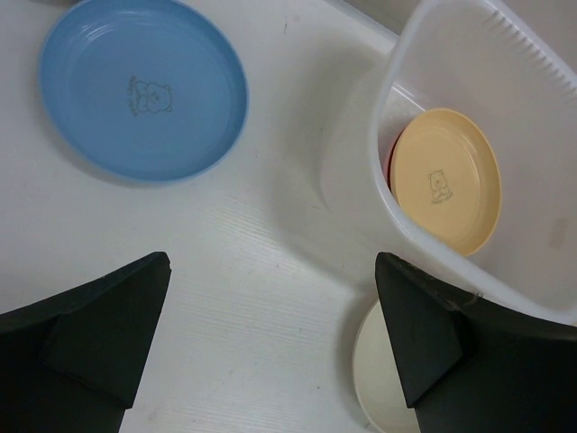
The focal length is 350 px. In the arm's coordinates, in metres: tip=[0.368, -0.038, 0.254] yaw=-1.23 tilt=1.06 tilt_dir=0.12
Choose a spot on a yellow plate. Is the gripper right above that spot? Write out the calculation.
Yellow plate: at (445, 180)
Spot straight below the gripper: (201, 265)
Error right in the image ≈ 0.325 m
Error up in the image ≈ 0.116 m
Image right, in the arm's axes = (cos(yaw), sin(yaw)) = (cos(-1.23), sin(-1.23)) = (0.334, -0.942)
Image up, in the arm's axes = (-sin(yaw), cos(yaw)) = (0.942, 0.334)
Move = error right × image right + error up × image up = 0.325 × (0.334, -0.942) + 0.116 × (0.942, 0.334) = (0.218, -0.267) m
New position = tip + move = (0.368, -0.038) + (0.218, -0.267) = (0.586, -0.305) m
Distance to move = √(0.218² + (-0.267)²) = 0.345 m
Lined up (within 0.02 m)? 0.345 ≥ 0.02, so no
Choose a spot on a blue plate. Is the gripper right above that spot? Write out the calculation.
Blue plate: at (142, 81)
Spot straight below the gripper: (201, 265)
Error right in the image ≈ -0.068 m
Error up in the image ≈ 0.189 m
Image right, in the arm's axes = (cos(yaw), sin(yaw)) = (cos(-1.23), sin(-1.23)) = (0.334, -0.942)
Image up, in the arm's axes = (-sin(yaw), cos(yaw)) = (0.942, 0.334)
Move = error right × image right + error up × image up = -0.068 × (0.334, -0.942) + 0.189 × (0.942, 0.334) = (0.155, 0.127) m
New position = tip + move = (0.368, -0.038) + (0.155, 0.127) = (0.523, 0.089) m
Distance to move = √(0.155² + 0.127²) = 0.200 m
Lined up (within 0.02 m)? 0.200 ≥ 0.02, so no
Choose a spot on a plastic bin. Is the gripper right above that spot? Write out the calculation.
Plastic bin: at (465, 56)
Spot straight below the gripper: (201, 265)
Error right in the image ≈ 0.291 m
Error up in the image ≈ 0.248 m
Image right, in the arm's axes = (cos(yaw), sin(yaw)) = (cos(-1.23), sin(-1.23)) = (0.334, -0.942)
Image up, in the arm's axes = (-sin(yaw), cos(yaw)) = (0.942, 0.334)
Move = error right × image right + error up × image up = 0.291 × (0.334, -0.942) + 0.248 × (0.942, 0.334) = (0.331, -0.191) m
New position = tip + move = (0.368, -0.038) + (0.331, -0.191) = (0.699, -0.229) m
Distance to move = √(0.331² + (-0.191)²) = 0.382 m
Lined up (within 0.02 m)? 0.382 ≥ 0.02, so no
